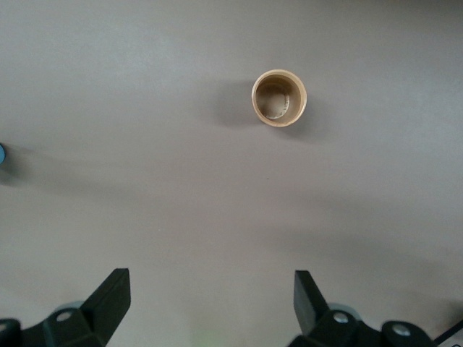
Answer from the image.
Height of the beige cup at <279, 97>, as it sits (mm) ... 124
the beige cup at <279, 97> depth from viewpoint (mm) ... 513
